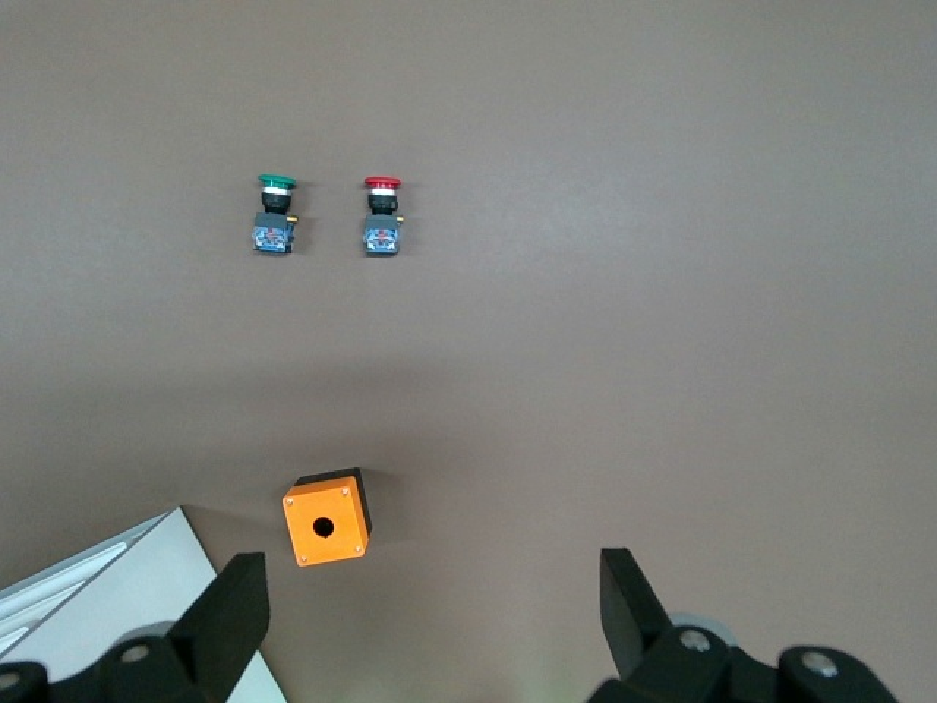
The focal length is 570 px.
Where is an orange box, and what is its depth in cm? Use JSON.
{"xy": [327, 504], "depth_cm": 59.0}
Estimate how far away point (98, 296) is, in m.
0.61
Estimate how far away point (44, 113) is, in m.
0.59
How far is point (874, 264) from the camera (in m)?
0.63
